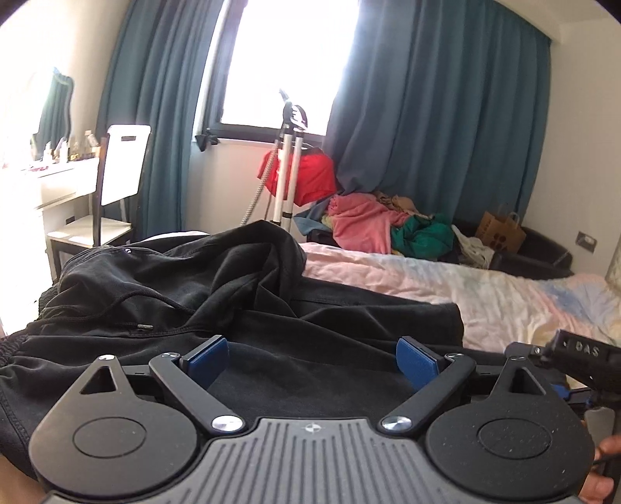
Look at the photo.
Depth estimate for the spot at pixel (441, 211), please. (in feet) Roughly is fine. -> around 6 feet
Tell me the distance between the camera and the spot at pixel (291, 226). (in feet) Roughly is fine. -> around 5 feet
distance from camera to the spot at pixel (481, 54)? (in feet) Roughly is fine. -> around 4 feet
Of the two, the bed @ (485, 287) and the spot at pixel (74, 235), which one is farther back? -> the spot at pixel (74, 235)
Estimate how far from the lens the spot at pixel (289, 55) is. (in feet) Roughly is fine. -> around 5 feet
What's the range from the camera to the spot at pixel (269, 186)? (in feet) Roughly is fine. -> around 5 feet
